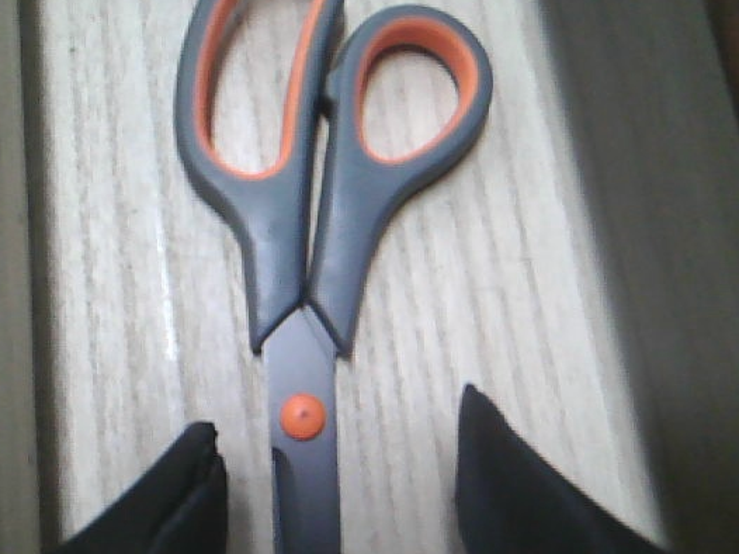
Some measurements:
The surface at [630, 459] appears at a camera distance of 17.7 cm.
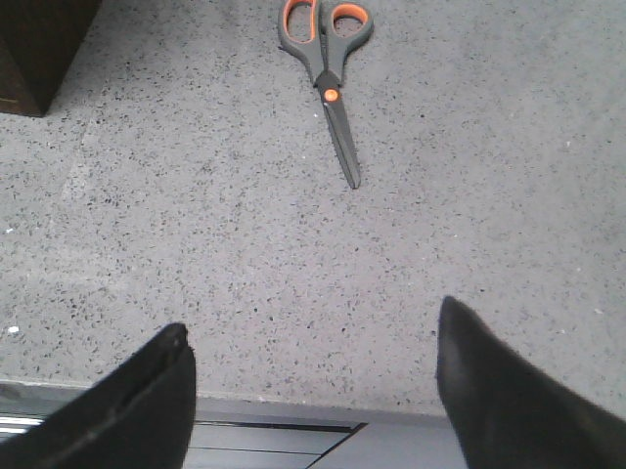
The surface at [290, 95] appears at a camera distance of 36.5 cm.
